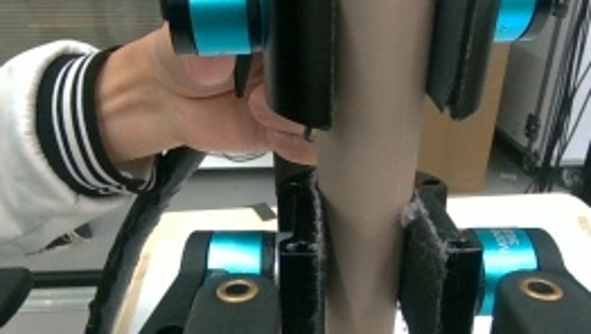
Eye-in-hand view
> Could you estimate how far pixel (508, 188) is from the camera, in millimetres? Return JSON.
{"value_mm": 2036}
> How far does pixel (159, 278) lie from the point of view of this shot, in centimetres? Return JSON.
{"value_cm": 50}
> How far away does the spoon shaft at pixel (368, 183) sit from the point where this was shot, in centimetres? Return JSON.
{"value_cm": 9}
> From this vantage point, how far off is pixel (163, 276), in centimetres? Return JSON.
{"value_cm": 51}
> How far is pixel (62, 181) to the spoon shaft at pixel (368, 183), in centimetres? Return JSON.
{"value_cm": 22}
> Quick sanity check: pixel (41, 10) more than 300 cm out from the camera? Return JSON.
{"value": false}
